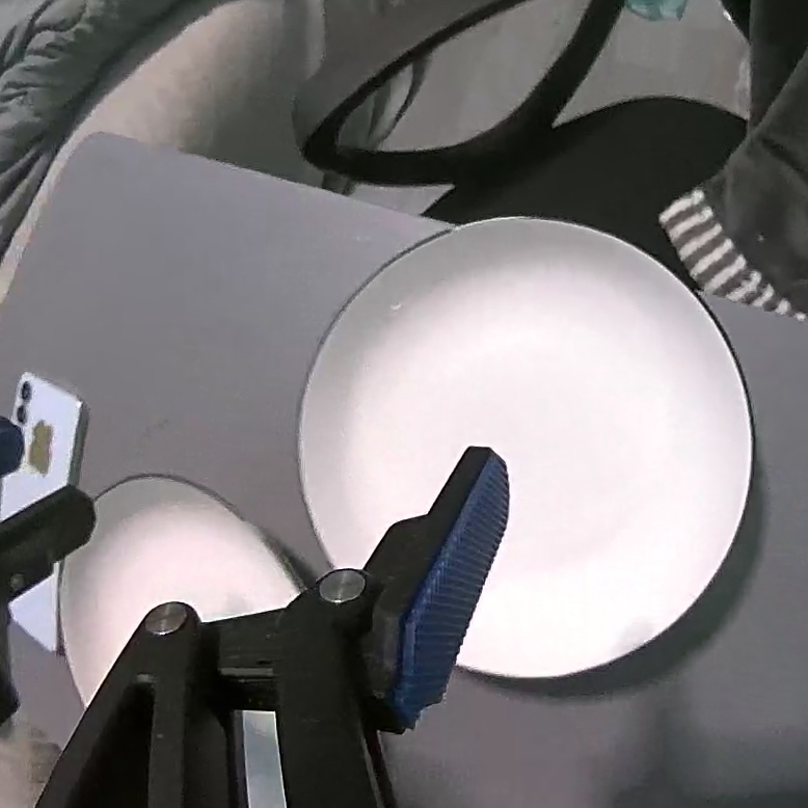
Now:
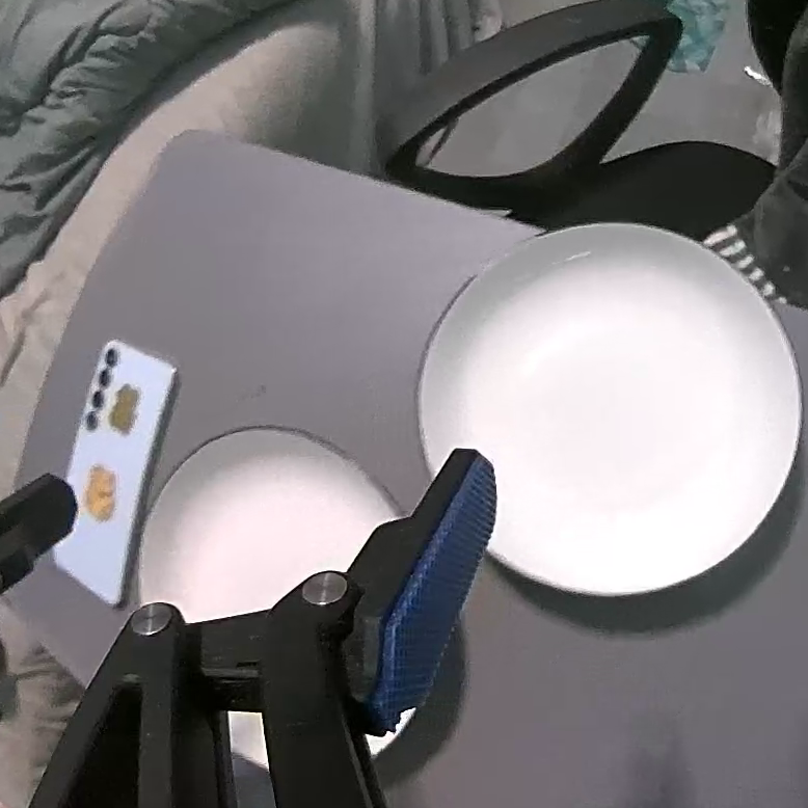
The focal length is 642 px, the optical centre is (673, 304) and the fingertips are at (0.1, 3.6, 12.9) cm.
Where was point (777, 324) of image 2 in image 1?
[721, 336]
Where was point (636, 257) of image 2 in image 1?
[550, 257]
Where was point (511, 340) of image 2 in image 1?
[407, 362]
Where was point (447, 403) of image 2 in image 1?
[332, 443]
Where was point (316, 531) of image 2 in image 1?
[216, 587]
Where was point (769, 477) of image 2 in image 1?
[717, 520]
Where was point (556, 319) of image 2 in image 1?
[459, 335]
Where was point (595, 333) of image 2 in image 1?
[506, 350]
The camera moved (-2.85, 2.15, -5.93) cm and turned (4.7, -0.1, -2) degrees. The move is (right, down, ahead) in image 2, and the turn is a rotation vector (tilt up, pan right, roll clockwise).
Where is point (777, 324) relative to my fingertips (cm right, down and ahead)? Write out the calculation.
Same point in image 1: (721, 336)
Lens distortion: small
Corrected for the turn = (721, 336) rotated by (-4.7, 0.1, 2) degrees = (720, 391)
Disparity in y = 391 - 324 = 67 px
Pixels from centre = 391 - 304 = 87 px
Depth = (focal length * move down - pixels from centre * move ahead) / disparity = (642 * 2.15 - 87 * (-5.93)) / 67 = (1380.3 - (-515.91)) / 67 = 1896.21 / 67 = 28.3 cm
Right of the camera = (x - centre x) * depth / focal length = (777 - 673) * 28.3 / 642 = 4.6 cm
Down from the camera = (y - centre y) * depth / focal length = (324 - 304) * 28.3 / 642 = 0.9 cm
Offset = (right, down, depth) - fingertips = (4.6, 0.9, 28.3) - (0.1, 3.6, 12.9) = (4.5, -2.7, 15.4) cm
Between the fingers? no
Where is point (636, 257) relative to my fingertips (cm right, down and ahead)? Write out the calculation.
Same point in image 1: (550, 257)
Lens distortion: small
Corrected for the turn = (550, 257) rotated by (-4.7, 0.1, 2) degrees = (552, 306)
Disparity in x = 552 - 636 = -84 px
Pixels from centre = 552 - 673 = -121 px
Depth = (focal length * move right - pixels from centre * move ahead) / disparity = (642 * (-2.85) - (-121) * (-5.93)) / (-84) = (-1829.7 - 717.53) / (-84) = -2547.23 / (-84) = 30.3 cm
Right of the camera = (x - centre x) * depth / focal length = (636 - 673) * 30.3 / 642 = -1.7 cm
Down from the camera = (y - centre y) * depth / focal length = (257 - 304) * 30.3 / 642 = -2.2 cm
Offset = (right, down, depth) - fingertips = (-1.7, -2.2, 30.3) - (0.1, 3.6, 12.9) = (-1.8, -5.8, 17.4) cm
Between the fingers? no
